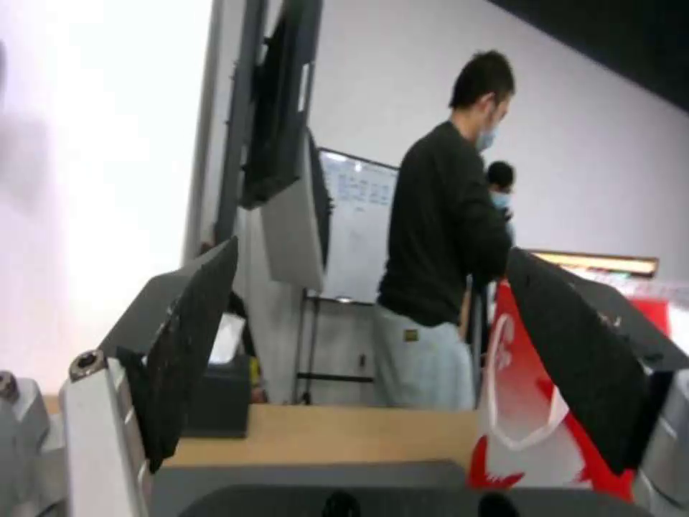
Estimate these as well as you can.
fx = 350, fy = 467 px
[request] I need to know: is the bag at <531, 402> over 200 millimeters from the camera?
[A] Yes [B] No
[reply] [A] Yes
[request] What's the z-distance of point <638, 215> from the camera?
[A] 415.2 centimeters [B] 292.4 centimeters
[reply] [A] 415.2 centimeters
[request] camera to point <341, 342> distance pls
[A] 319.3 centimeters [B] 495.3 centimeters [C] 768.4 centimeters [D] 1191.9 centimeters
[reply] [A] 319.3 centimeters
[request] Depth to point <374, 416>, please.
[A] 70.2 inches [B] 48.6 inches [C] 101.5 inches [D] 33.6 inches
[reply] [D] 33.6 inches
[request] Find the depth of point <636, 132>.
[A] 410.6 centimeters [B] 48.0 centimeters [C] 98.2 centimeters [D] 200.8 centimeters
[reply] [A] 410.6 centimeters
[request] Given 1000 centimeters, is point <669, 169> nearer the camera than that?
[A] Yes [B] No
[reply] [A] Yes
